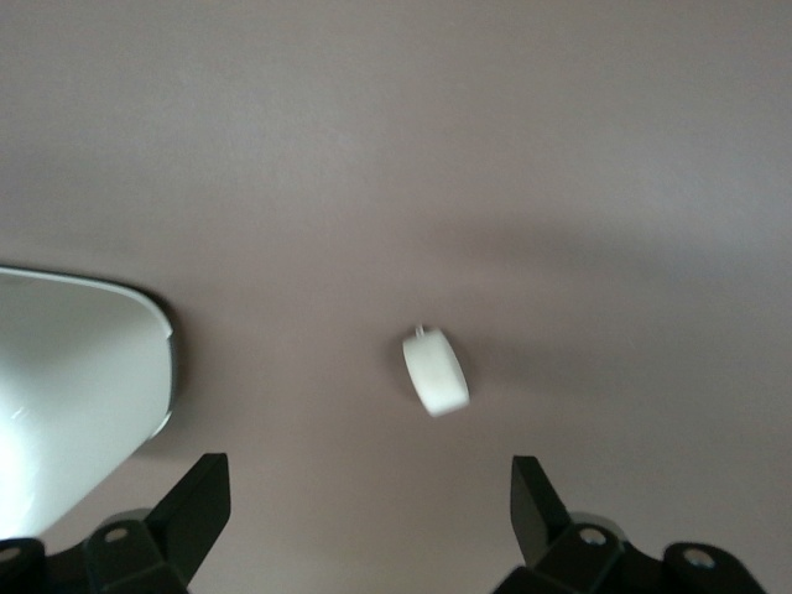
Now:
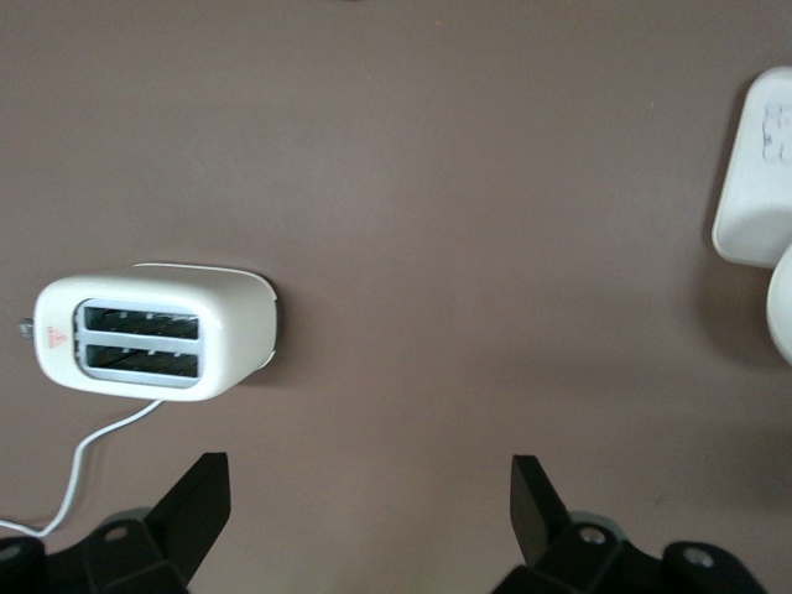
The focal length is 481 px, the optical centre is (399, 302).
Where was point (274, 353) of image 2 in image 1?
[169, 415]
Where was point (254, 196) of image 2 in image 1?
[131, 156]
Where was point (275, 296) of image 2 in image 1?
[168, 329]
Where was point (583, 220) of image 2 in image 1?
[677, 231]
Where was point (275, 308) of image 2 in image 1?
[168, 349]
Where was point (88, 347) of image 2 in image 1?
out of view
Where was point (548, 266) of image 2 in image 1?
[614, 300]
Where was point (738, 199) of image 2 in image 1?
out of view
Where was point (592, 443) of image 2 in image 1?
hidden
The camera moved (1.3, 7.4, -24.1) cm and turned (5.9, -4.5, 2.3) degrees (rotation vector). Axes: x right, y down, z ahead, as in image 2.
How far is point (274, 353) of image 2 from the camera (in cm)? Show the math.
Match in image 1: (169, 415)
Lens distortion: small
Corrected for the turn = (169, 415) rotated by (-5.9, 4.5, -2.3) degrees = (213, 472)
Parallax in y = 472 - 353 = 119 px
Pixels from centre = 472 - 302 = 170 px
Depth = (focal length · move down - pixels from centre · move ahead) / parallax = (481 · 7.4 - 170 · (-24.1)) / 119 = (3559.4 - (-4097)) / 119 = 7656.4 / 119 = 64.3 cm
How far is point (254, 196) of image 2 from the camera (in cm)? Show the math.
Match in image 1: (131, 156)
Lens distortion: small
Corrected for the turn = (131, 156) rotated by (-5.9, 4.5, -2.3) degrees = (180, 223)
Parallax in x = 180 - 254 = -74 px
Pixels from centre = 180 - 399 = -219 px
Depth = (focal length · move right - pixels from centre · move ahead) / parallax = (481 · 1.3 - (-219) · (-24.1)) / (-74) = (625.3 - 5277.9) / (-74) = -4652.6 / (-74) = 62.9 cm
